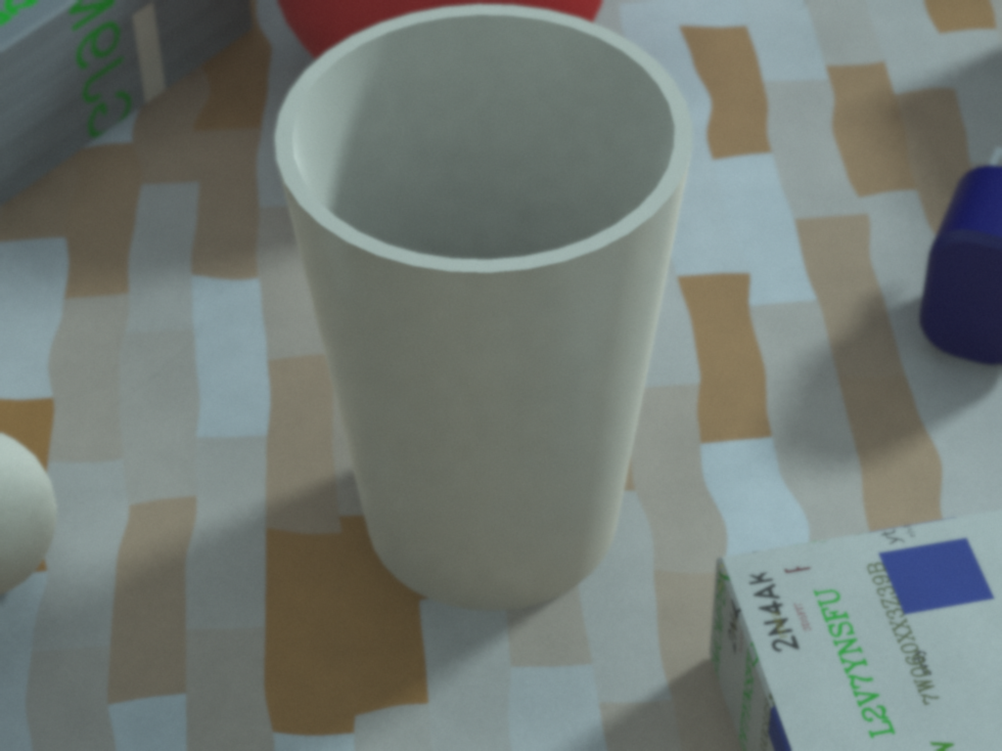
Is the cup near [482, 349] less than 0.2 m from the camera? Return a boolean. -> false
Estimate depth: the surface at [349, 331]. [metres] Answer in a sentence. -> Seen from the camera, the surface at [349, 331] lies at a depth of 0.414 m.
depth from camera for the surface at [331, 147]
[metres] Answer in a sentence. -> From where the picture was taken, the surface at [331, 147] is about 0.432 m away.
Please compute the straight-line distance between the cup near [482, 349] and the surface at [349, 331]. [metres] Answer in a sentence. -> distance from the cup near [482, 349] to the surface at [349, 331] is roughly 0.026 m
